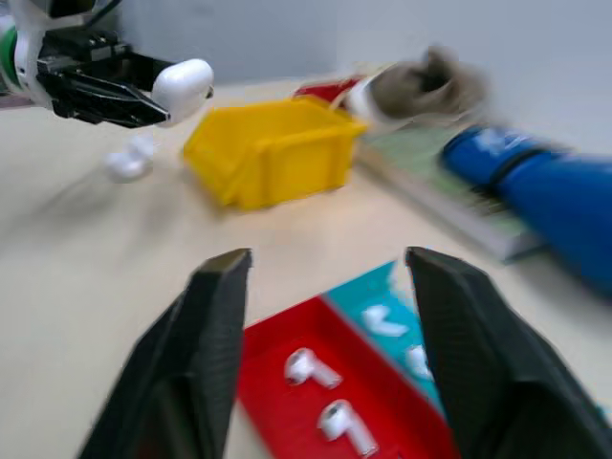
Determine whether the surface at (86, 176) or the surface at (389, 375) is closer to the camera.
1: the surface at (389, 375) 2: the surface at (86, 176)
1: the surface at (389, 375)

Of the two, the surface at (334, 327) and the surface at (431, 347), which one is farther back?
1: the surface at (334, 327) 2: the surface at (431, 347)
1: the surface at (334, 327)

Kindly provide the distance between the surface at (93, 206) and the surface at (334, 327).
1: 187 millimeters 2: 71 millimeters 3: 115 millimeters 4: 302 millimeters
4: 302 millimeters

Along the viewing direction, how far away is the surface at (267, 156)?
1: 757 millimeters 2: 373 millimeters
2: 373 millimeters

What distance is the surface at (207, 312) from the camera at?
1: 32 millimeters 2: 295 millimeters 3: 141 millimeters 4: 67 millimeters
4: 67 millimeters

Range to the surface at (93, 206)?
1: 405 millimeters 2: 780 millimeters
1: 405 millimeters

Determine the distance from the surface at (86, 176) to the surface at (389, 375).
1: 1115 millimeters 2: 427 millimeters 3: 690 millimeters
2: 427 millimeters

